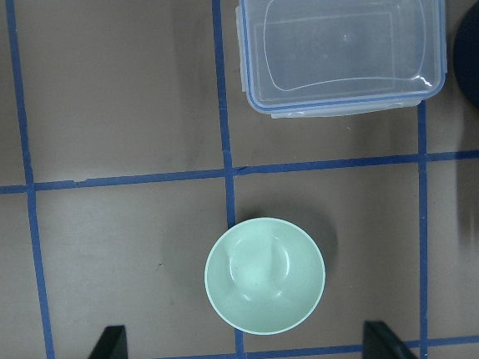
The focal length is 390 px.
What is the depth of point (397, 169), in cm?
47.1
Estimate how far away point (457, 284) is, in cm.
48.8
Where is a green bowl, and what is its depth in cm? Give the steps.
Position in the image: (264, 270)
Endpoints: (204, 276), (325, 276)
Apparent size = 325 − 204 = 121 px
True size ≈ 13.5 cm
Distance = focal length × true size / apparent size = 390 × 13.5 / 121 = 43.5 cm
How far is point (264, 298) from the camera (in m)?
0.479
